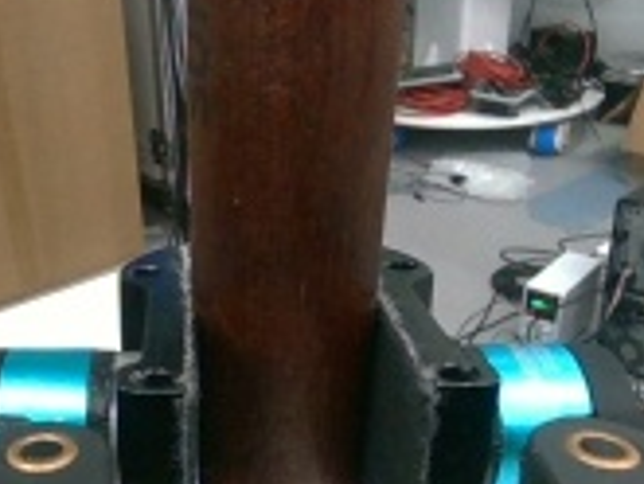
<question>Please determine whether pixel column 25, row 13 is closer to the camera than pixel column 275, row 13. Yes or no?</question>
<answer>no</answer>
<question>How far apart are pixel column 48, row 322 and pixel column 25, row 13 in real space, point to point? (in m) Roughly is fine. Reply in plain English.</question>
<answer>1.4 meters</answer>
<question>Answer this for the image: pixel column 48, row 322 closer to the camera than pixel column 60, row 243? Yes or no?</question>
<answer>yes</answer>
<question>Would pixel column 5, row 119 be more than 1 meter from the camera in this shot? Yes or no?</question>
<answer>yes</answer>
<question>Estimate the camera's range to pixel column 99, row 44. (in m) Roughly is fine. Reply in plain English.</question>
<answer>Pixel column 99, row 44 sits about 2.0 meters away.</answer>
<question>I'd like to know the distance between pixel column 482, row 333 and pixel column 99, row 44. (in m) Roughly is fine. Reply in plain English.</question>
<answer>It comes to 1.1 meters.</answer>
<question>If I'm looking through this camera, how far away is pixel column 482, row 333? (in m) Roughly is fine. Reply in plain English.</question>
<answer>Approximately 2.0 meters.</answer>
